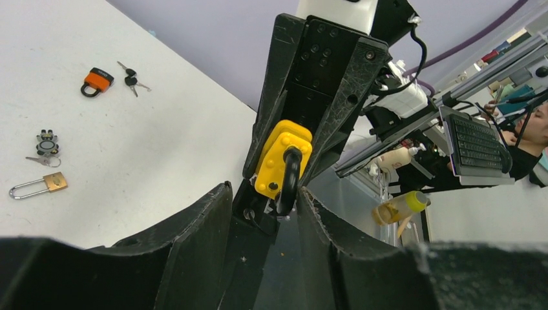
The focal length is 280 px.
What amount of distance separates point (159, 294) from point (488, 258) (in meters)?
0.060

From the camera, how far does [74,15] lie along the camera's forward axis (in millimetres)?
681

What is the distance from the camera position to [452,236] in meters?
2.445

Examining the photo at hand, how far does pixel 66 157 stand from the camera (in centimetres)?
51.6

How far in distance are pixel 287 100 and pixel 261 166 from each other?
0.276 feet

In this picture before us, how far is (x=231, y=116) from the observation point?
818 millimetres

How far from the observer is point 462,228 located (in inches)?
94.21

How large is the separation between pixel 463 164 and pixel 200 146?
62.3 cm

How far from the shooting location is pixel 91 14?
0.709 metres

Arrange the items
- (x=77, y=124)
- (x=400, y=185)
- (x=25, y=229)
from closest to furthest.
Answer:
1. (x=25, y=229)
2. (x=77, y=124)
3. (x=400, y=185)

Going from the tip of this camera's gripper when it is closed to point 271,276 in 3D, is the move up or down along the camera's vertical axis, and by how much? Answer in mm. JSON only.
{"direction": "down", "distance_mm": 251}

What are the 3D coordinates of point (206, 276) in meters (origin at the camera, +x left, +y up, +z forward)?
(0.023, -0.041, 0.098)

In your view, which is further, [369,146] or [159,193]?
[369,146]

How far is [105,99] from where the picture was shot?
61.8 centimetres

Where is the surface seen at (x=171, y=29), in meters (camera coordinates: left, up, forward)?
(0.297, 0.380, 0.816)

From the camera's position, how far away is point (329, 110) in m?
0.202

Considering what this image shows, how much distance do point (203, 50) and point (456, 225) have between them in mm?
2615

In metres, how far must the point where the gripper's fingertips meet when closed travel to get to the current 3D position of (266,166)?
0.034

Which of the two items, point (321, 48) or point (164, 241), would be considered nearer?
point (164, 241)

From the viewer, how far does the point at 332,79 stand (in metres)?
0.223

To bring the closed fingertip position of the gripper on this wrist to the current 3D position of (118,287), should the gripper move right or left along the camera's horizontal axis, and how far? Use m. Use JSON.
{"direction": "left", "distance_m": 0.022}

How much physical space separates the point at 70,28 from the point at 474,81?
963mm

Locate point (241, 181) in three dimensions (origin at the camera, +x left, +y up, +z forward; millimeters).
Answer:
(80, -60, 720)

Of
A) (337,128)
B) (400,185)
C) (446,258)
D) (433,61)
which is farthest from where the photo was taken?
(400,185)

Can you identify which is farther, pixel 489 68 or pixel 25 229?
pixel 489 68

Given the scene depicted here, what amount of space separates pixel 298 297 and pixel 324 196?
0.322 metres

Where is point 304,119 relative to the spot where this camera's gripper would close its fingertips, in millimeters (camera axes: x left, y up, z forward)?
(-33, 51, 98)
